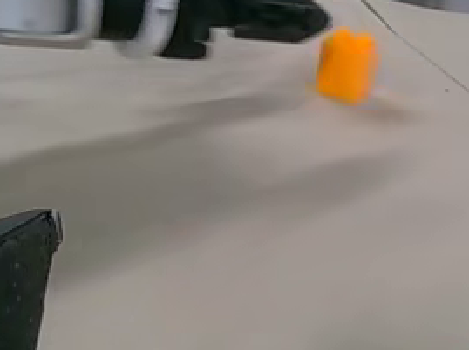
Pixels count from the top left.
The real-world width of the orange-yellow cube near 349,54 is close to 3.8cm.
